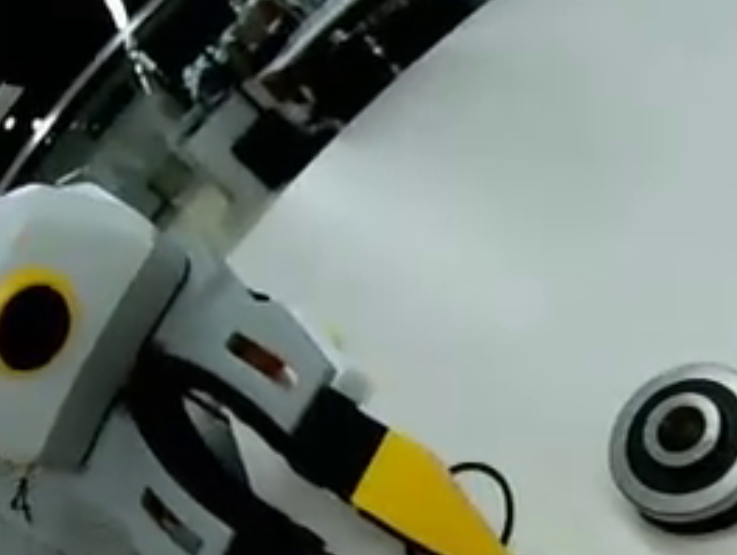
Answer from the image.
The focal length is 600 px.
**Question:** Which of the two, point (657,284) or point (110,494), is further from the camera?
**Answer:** I think point (657,284).

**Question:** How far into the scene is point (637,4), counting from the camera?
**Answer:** Point (637,4) sits about 36.1 cm away.

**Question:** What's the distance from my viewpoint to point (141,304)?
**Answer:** Approximately 15.6 cm.

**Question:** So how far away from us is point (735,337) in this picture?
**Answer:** Around 14.5 cm.

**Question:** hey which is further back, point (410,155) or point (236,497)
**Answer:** Point (410,155) lies farther out.

